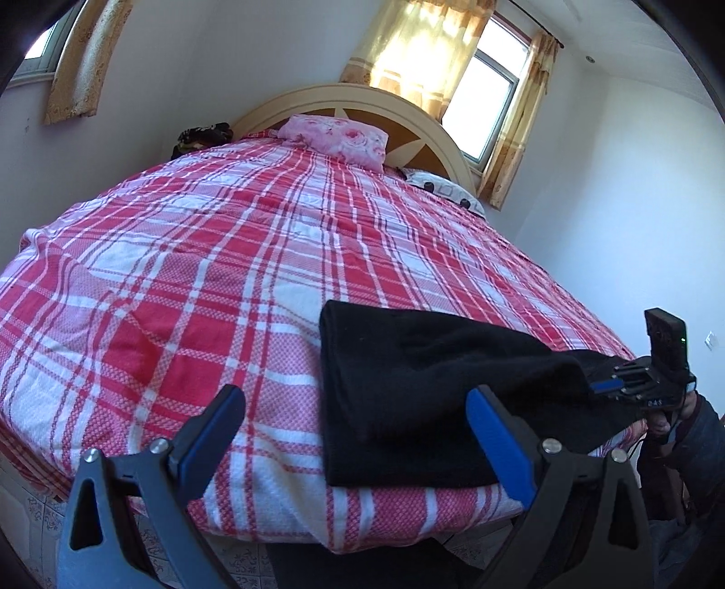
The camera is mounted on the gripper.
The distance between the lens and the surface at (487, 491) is 14 cm.
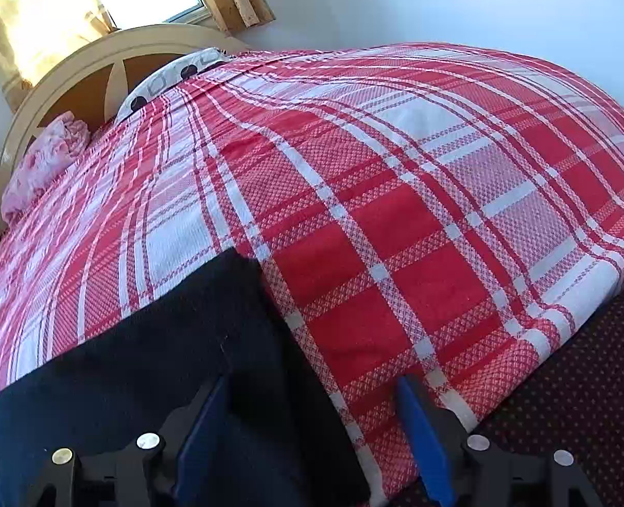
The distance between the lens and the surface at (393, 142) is 17 cm.
